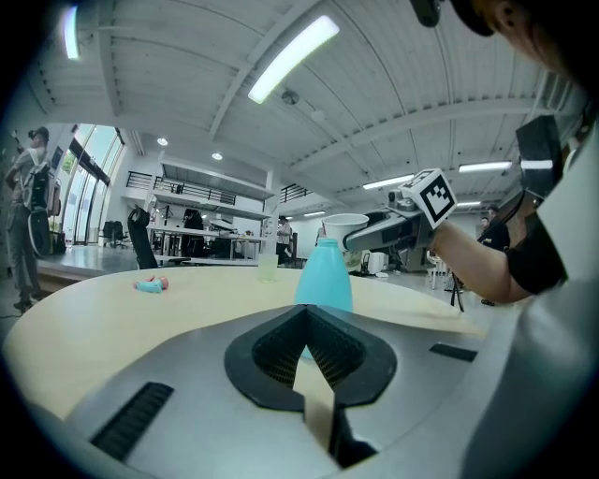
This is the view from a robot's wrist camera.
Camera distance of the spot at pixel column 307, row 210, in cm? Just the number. 550.9
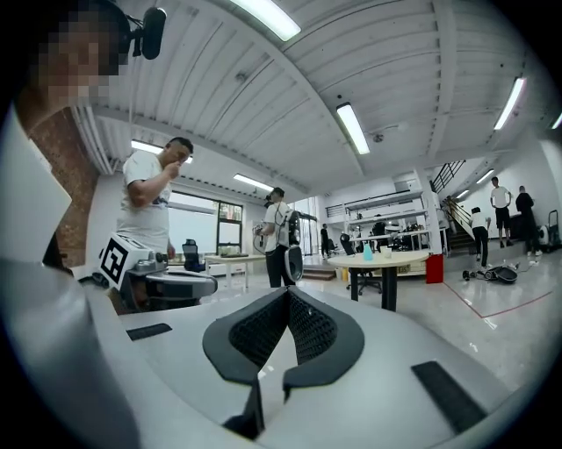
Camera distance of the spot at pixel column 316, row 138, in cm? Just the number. 227.7
